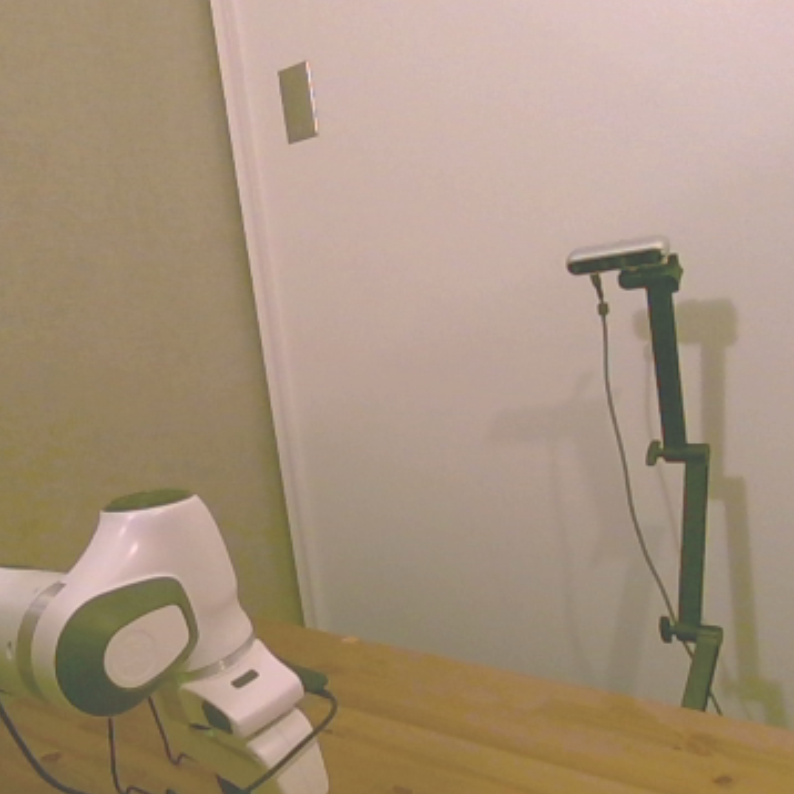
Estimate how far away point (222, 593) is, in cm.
65.2
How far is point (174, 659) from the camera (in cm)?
60.2
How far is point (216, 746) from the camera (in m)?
0.709
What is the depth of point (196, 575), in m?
0.633
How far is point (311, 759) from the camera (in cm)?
64.9
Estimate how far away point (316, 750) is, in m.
0.652
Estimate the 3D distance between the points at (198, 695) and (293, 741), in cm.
7.9
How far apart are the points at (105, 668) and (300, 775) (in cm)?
17.3
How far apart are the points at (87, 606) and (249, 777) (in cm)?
20.8
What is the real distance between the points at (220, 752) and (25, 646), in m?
0.201
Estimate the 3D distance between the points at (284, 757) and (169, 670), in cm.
11.1
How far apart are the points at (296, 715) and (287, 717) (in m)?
0.007
